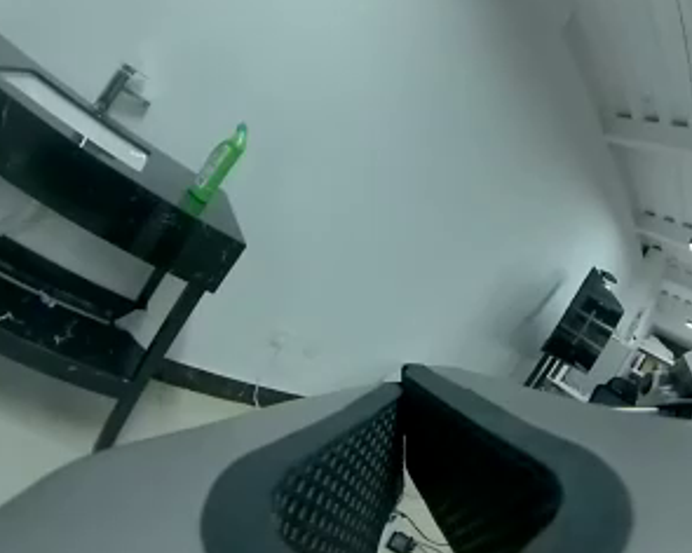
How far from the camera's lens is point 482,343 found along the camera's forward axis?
2.396 metres

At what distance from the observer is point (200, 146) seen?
1120mm

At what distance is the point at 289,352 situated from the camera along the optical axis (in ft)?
5.533

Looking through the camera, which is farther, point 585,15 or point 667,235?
point 667,235

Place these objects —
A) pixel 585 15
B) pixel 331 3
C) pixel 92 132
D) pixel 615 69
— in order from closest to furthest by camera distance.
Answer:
pixel 92 132
pixel 331 3
pixel 585 15
pixel 615 69

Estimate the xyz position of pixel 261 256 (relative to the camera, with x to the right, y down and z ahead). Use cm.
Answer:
(-33.3, -7.3, 140.4)

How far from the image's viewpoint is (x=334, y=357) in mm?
1818

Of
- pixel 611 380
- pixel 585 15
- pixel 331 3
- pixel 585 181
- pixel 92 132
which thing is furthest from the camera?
pixel 611 380

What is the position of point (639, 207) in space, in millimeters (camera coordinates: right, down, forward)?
(3062, -600, 2921)

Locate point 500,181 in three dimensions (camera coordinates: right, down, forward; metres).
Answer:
(0.862, -0.513, 1.797)

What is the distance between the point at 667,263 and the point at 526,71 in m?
3.922

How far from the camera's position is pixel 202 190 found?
0.877 m

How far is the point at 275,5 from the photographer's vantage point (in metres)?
0.979

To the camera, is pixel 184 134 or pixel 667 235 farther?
pixel 667 235

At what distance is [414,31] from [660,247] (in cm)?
428.6

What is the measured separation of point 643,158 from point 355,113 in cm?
268.1

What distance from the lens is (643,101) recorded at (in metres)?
1.717

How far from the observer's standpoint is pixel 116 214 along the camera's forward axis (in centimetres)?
67.6

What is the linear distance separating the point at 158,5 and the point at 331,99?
2.233 feet

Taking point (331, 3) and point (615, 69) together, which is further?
point (615, 69)

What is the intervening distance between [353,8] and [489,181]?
1141 mm

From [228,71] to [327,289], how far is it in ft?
3.209

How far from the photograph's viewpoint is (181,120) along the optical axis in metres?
1.054
